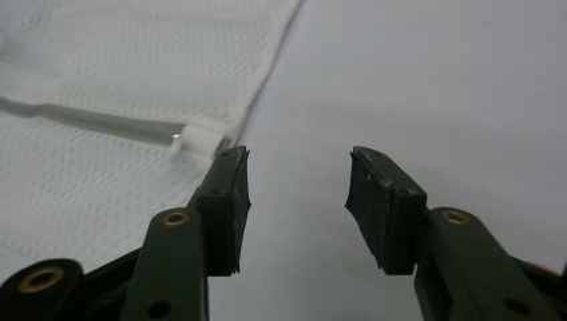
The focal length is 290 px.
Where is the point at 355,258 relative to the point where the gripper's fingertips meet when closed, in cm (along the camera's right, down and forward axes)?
(2.2, 3.6, 1.3)

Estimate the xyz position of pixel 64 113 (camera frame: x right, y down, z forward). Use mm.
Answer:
(-164, -35, 217)

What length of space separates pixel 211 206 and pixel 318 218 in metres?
0.07

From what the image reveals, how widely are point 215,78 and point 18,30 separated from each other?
0.873ft

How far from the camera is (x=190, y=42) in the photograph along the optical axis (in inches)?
8.90

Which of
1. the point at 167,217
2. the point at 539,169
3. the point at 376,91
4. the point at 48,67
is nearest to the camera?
the point at 167,217

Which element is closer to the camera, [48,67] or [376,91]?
[376,91]

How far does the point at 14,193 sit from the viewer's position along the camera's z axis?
0.19m

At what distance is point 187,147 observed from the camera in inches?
6.86

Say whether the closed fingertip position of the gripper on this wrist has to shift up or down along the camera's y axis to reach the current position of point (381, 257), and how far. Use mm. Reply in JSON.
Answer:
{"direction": "down", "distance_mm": 20}

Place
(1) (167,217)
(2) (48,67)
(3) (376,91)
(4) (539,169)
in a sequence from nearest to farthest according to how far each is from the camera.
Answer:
(1) (167,217)
(4) (539,169)
(3) (376,91)
(2) (48,67)

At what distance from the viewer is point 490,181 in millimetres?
129

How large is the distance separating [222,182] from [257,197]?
7.1 cm

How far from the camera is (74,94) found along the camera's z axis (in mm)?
225

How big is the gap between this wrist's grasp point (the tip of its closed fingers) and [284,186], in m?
0.04

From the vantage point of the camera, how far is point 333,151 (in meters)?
0.15

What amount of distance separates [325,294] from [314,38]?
0.16m

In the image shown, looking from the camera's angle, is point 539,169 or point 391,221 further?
point 539,169

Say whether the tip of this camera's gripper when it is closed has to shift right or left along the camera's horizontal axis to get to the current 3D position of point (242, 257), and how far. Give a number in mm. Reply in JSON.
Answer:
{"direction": "left", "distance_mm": 28}

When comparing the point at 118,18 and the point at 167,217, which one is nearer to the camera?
the point at 167,217

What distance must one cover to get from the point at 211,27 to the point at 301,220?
0.573 feet

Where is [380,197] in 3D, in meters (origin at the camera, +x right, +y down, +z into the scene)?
(0.026, 0.010, 0.078)

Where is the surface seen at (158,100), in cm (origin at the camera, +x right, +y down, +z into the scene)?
(-8.6, -4.1, 20.0)

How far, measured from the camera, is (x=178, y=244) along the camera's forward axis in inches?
2.43

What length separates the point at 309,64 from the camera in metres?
0.19

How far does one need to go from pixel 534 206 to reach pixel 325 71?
12.6cm

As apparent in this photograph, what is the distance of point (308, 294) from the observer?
0.400ft
